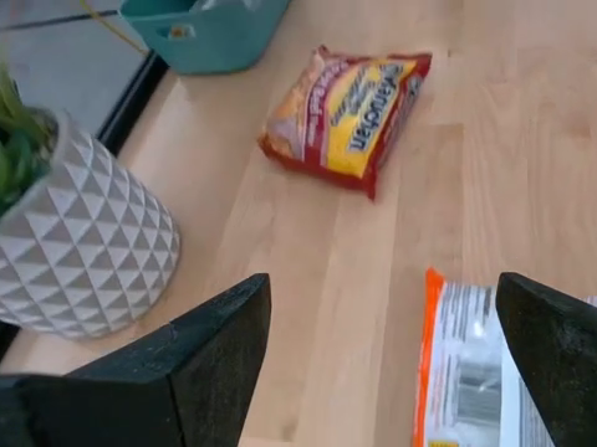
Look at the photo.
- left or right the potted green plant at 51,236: Left.
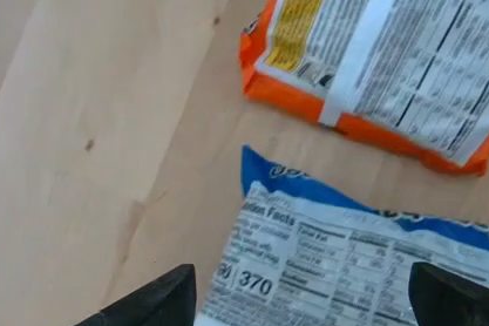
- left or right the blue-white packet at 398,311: Right.
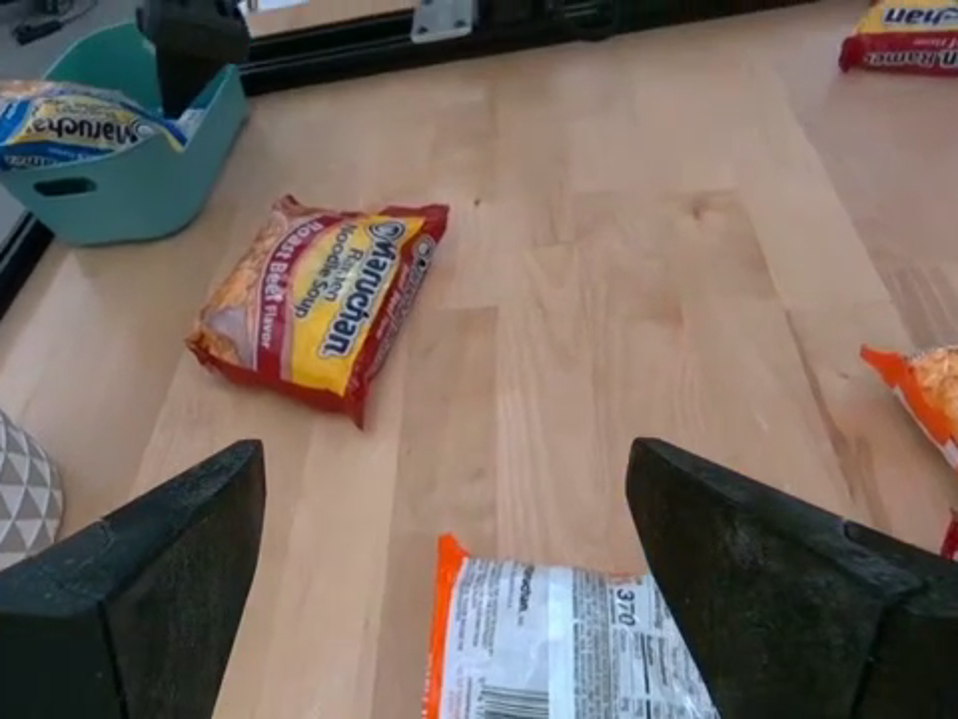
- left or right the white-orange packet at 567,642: Right.
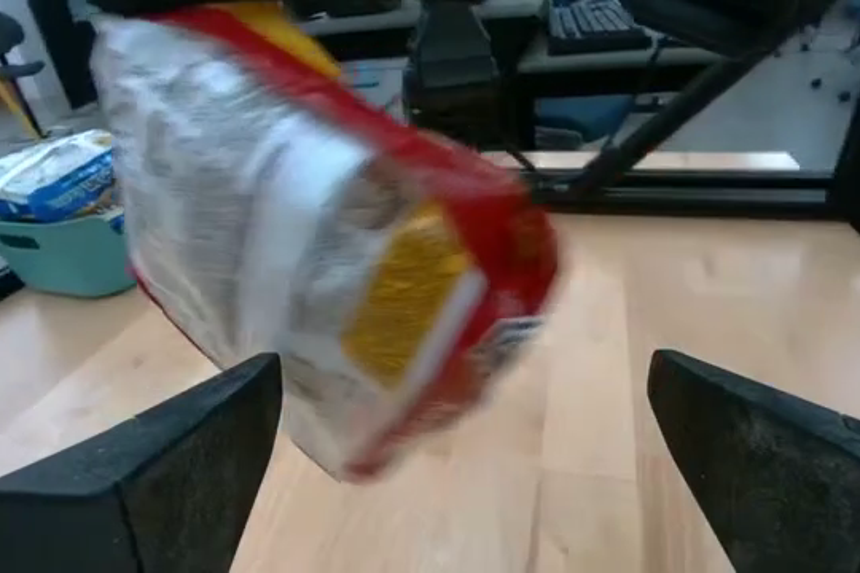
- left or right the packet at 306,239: Left.
